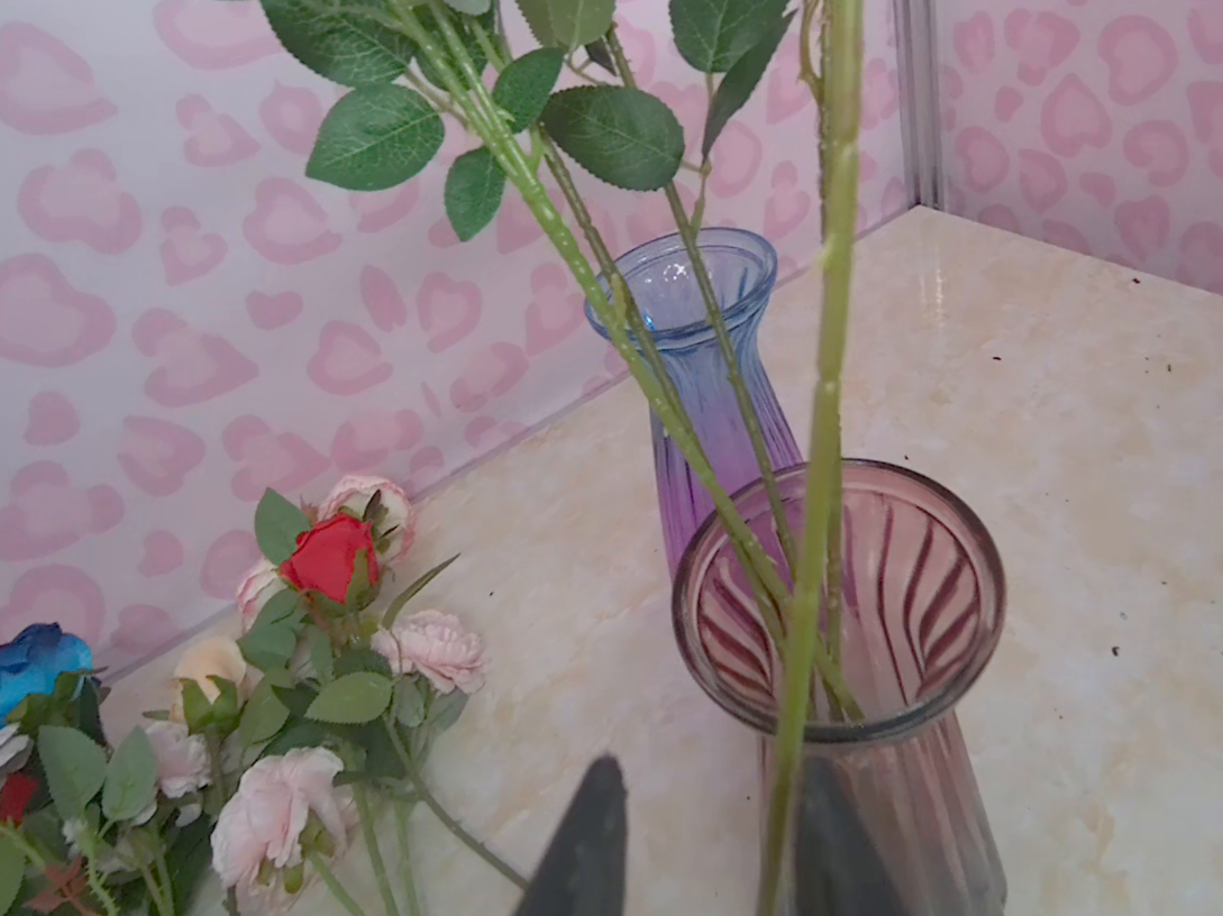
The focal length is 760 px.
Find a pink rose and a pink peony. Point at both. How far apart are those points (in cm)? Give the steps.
Pink rose: at (288, 786), depth ≈ 41.5 cm
Pink peony: at (430, 646), depth ≈ 45.9 cm
Gap in the image plane ≈ 8.5 cm
Depth gap = 45.9 − 41.5 = 4.4 cm
Distance = √(gap in the image plane² + depth gap²) = √(8.5² + 4.4²) = 9.6 cm
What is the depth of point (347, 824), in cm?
42.7
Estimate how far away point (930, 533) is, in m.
0.241
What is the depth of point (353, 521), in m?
0.482
